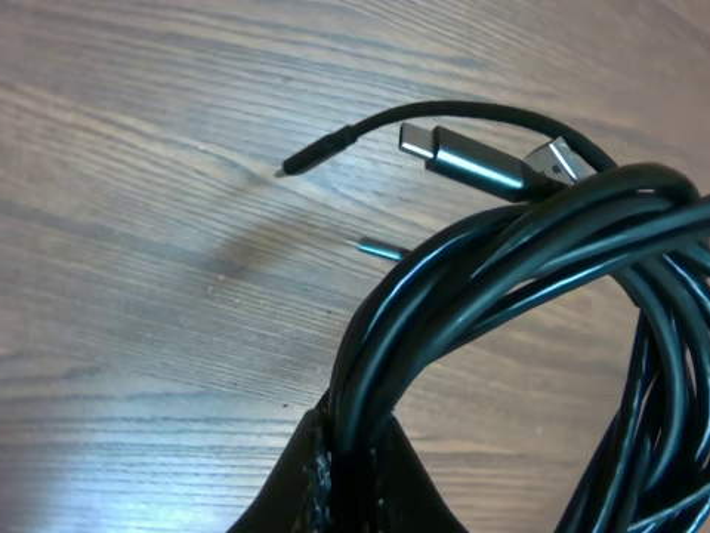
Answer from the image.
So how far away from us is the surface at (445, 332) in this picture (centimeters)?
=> 8.9 centimeters
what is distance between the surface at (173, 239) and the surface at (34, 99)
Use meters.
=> 0.119 meters
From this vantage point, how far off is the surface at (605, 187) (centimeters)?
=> 9.8 centimeters
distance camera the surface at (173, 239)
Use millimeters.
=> 325 millimeters
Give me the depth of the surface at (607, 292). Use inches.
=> 15.8 inches
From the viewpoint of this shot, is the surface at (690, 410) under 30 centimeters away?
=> yes
